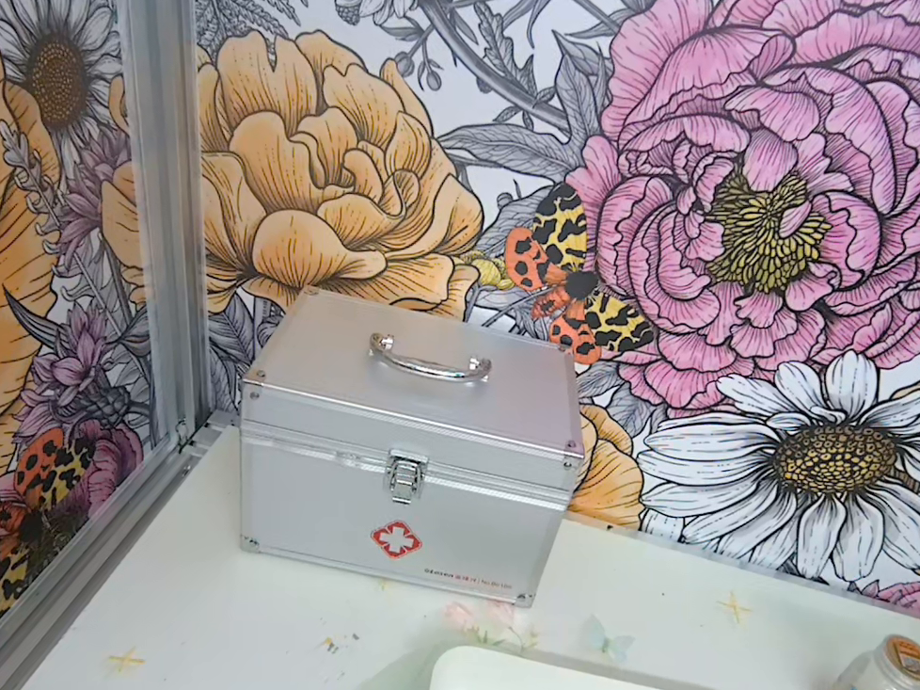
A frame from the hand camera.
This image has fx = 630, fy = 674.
Q1. What's the range from the camera to the silver case? No need to be exact.
A1. 459 millimetres

Q2. Could you tell me the width of the silver case? No need to be exact.
A2. 250 millimetres

